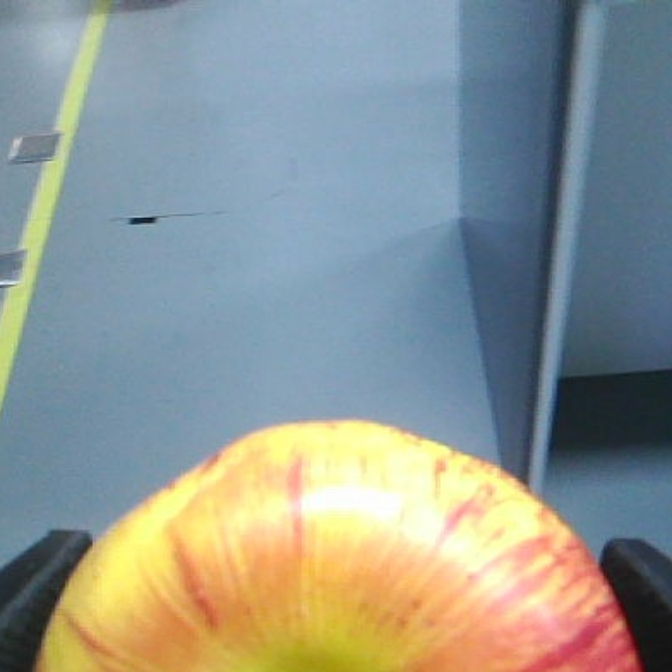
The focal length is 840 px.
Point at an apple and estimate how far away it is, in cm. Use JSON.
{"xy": [343, 626], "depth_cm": 9.5}
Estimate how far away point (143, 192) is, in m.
2.030
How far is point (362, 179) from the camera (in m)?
1.977
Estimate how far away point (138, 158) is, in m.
2.116
